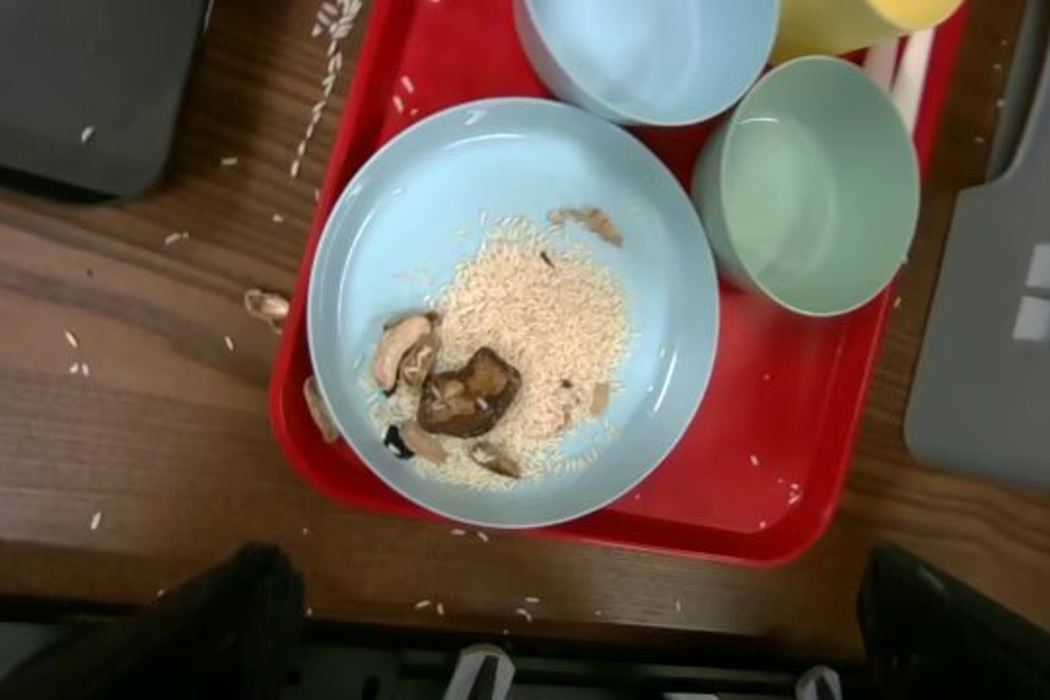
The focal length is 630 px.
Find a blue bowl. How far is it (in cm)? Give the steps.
Location: (512, 156)
Opposite edges: (512, 100), (512, 525)
Size in the image = 525 - 100 = 425 px
Actual size: about 18.3 cm
Depth = focal length * actual size / size in the image = 630 * 18.3 / 425 = 27.1 cm
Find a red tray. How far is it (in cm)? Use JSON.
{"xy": [728, 508], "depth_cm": 34.5}
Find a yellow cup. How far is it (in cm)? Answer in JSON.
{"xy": [833, 28], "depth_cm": 27.2}
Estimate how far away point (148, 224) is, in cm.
23.9
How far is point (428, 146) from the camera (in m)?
0.261
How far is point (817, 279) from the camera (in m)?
0.341
